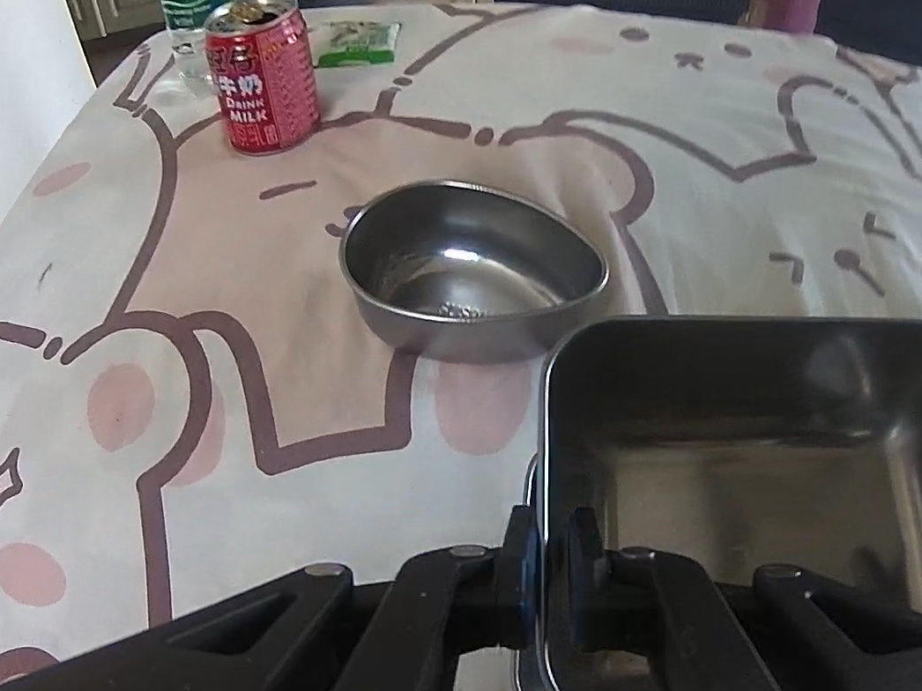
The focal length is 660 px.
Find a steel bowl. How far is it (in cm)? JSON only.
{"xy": [457, 272], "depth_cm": 32.2}
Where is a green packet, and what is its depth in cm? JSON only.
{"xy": [345, 41], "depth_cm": 45.6}
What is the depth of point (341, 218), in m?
0.35
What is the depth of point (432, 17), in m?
0.49
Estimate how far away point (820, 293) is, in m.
0.34
